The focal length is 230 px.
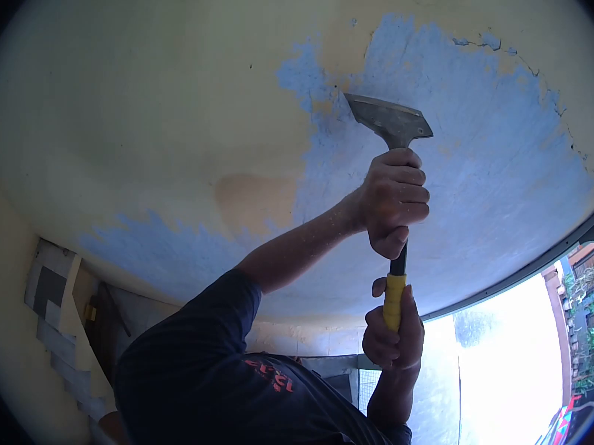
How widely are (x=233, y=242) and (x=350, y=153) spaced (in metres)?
0.38

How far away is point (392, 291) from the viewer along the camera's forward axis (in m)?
0.23

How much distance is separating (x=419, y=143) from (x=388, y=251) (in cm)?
16.9

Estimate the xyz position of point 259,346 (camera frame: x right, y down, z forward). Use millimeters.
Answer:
(-377, 1230, 2012)

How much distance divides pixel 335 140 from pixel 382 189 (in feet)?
0.37

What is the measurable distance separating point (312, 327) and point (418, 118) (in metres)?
2.27

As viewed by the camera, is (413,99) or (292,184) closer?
(413,99)

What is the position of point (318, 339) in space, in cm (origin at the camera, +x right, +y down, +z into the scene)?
(21.0, 119.2, 209.6)

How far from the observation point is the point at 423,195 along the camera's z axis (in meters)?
0.20

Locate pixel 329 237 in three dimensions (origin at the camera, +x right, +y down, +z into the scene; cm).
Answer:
(4.3, 2.0, 30.1)

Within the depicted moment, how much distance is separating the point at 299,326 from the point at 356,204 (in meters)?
2.19

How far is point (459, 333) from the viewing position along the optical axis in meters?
2.53

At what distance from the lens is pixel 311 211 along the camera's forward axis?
42.7 cm

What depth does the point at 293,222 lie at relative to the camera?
1.485ft

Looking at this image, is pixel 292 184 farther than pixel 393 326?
Yes

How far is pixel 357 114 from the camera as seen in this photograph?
0.729 feet

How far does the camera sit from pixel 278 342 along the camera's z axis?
2081 mm

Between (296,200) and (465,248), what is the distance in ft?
1.78

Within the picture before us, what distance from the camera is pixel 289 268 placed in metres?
0.34

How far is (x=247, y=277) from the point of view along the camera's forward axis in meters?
0.34
